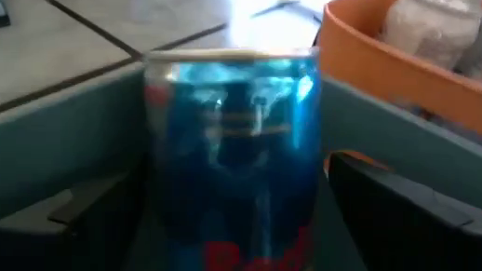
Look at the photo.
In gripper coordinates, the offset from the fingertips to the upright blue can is 0.4 cm to the left, 1.5 cm up and 1.8 cm back.
